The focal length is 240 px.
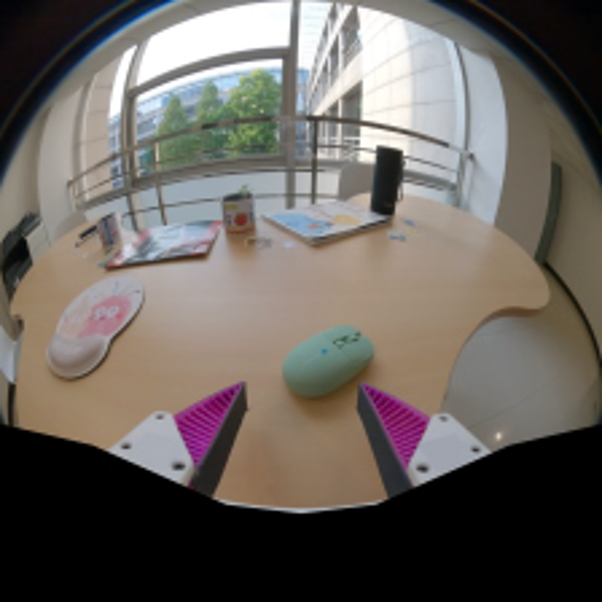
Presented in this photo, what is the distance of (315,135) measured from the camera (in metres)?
1.380

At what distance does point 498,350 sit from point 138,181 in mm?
2526

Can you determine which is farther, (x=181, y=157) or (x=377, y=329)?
(x=181, y=157)

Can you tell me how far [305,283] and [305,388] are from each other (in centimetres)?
18.6

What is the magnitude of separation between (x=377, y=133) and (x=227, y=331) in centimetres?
188.0

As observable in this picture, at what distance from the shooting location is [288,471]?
154 mm

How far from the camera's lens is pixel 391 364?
242 millimetres

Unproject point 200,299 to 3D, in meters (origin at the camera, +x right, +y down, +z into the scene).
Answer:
(-0.147, -0.001, 0.321)

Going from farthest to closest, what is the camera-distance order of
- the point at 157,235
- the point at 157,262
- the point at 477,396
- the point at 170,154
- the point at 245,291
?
the point at 170,154
the point at 157,235
the point at 157,262
the point at 245,291
the point at 477,396

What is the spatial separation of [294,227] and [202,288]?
25.4 cm

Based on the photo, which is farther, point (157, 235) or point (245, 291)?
point (157, 235)

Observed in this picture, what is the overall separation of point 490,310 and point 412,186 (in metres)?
1.865

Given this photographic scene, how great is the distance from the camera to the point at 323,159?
1.563m

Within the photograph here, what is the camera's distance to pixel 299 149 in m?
1.501

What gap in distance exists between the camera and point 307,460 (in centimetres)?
16.2

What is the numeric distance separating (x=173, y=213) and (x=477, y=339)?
2.184 metres

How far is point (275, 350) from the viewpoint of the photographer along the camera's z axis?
255 mm

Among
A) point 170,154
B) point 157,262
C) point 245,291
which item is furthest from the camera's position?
point 170,154

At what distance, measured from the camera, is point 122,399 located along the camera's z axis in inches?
7.26

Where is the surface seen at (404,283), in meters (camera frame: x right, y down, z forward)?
(0.170, -0.028, 0.363)

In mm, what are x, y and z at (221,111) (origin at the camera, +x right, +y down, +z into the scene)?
(-619, -1464, 1285)

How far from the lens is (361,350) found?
0.224m

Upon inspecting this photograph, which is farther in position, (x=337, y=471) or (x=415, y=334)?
(x=415, y=334)
